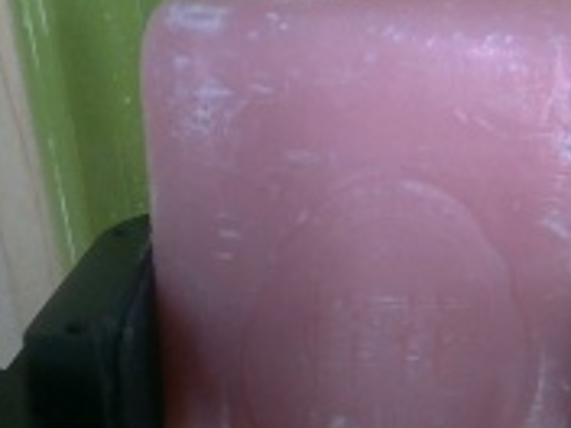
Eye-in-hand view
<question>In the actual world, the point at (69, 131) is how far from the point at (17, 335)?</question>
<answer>60 mm</answer>
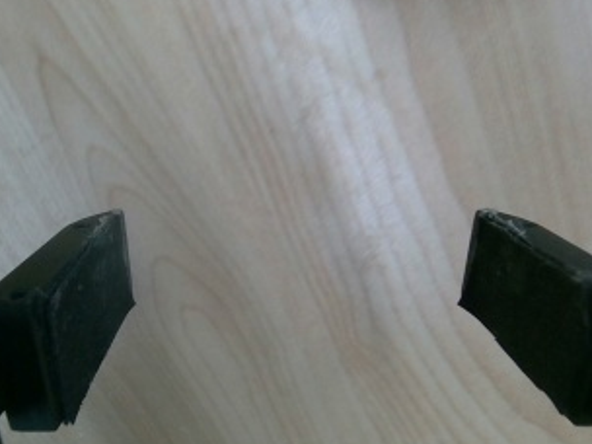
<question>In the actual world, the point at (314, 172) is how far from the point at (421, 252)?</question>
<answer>55 mm</answer>
